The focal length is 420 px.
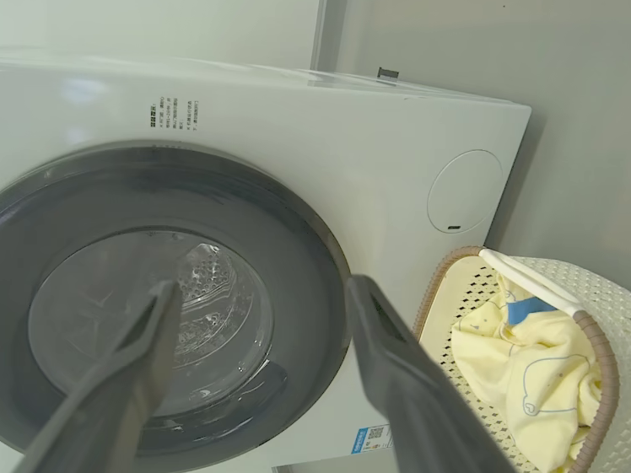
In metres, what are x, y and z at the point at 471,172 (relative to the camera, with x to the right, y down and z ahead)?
(0.178, -0.074, 0.508)

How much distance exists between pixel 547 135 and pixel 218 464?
617 millimetres

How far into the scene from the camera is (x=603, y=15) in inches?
18.24

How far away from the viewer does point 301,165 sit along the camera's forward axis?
0.436 m

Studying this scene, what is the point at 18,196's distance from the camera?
33.5 centimetres

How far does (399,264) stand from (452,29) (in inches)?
16.22

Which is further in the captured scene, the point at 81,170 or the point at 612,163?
the point at 612,163

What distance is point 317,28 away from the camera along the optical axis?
3.162 feet

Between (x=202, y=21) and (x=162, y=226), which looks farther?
(x=202, y=21)

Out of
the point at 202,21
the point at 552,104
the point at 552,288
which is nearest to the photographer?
the point at 552,288

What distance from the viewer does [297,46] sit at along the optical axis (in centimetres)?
96.7

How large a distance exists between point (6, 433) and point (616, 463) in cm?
61.4

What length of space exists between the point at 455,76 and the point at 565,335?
446 mm

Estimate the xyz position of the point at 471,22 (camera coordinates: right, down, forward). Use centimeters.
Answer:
(23.2, -32.2, 65.7)

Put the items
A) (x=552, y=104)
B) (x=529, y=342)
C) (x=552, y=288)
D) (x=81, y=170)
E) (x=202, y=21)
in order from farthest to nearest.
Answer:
(x=202, y=21) > (x=552, y=104) > (x=529, y=342) > (x=552, y=288) > (x=81, y=170)

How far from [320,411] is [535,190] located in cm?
41.8

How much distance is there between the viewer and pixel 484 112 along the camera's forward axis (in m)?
0.478

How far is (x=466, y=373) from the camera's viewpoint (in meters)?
0.497

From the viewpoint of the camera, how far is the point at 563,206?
506 mm

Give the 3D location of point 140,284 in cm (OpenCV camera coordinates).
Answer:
(-21.2, 5.8, 48.8)

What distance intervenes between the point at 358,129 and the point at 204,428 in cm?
43.3

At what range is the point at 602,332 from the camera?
1.102 feet

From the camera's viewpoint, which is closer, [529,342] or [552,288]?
[552,288]
